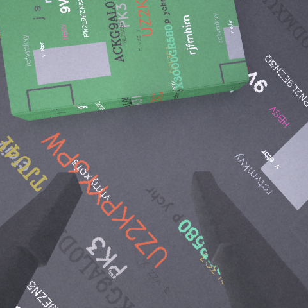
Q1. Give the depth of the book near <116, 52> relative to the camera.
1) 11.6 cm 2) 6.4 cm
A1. 1

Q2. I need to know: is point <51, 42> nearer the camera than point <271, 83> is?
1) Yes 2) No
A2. 1

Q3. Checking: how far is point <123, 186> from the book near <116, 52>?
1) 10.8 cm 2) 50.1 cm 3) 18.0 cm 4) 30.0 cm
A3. 1

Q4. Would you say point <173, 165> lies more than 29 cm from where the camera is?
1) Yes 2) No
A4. 2

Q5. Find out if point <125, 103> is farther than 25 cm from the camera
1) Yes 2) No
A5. 2

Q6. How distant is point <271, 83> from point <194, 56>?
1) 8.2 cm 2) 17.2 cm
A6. 1

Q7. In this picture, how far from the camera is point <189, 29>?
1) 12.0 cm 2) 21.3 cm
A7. 1

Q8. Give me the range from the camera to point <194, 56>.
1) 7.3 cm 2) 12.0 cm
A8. 2

